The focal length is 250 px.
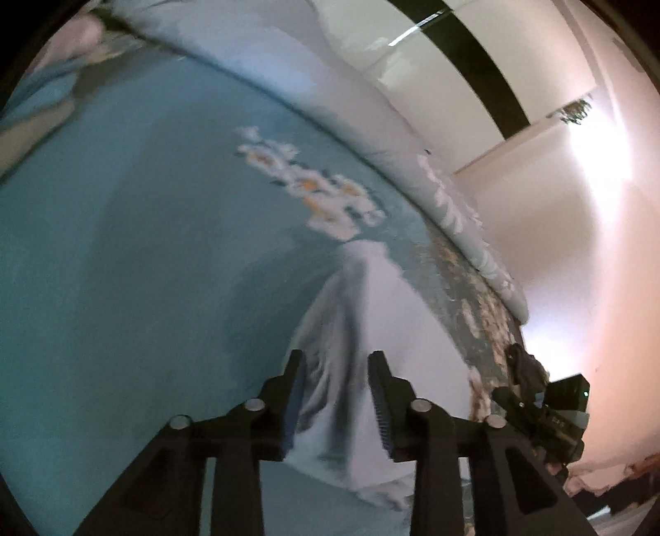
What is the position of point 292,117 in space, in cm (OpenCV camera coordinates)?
(-6.7, -27.5, 33.6)

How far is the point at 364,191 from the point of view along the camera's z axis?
1.218 ft

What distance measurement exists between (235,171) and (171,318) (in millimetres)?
156

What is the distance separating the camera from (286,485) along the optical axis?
120mm

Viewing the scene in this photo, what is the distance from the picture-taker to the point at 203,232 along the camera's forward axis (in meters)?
0.164

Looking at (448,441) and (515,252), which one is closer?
(448,441)

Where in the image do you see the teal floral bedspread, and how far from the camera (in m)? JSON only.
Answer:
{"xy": [123, 268], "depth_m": 0.113}

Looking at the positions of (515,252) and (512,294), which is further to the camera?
(515,252)

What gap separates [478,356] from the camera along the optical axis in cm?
41.5

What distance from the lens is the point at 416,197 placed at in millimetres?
488

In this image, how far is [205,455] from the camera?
62 mm

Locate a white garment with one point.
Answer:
(354,330)

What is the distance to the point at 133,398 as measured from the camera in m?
0.091

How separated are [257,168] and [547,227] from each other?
9.324 feet

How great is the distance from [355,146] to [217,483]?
47.6 cm

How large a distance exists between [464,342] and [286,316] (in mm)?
340

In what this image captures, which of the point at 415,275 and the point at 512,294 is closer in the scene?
the point at 415,275

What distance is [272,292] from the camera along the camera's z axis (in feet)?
0.609

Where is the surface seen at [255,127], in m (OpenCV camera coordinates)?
(-0.100, -0.205, 0.263)
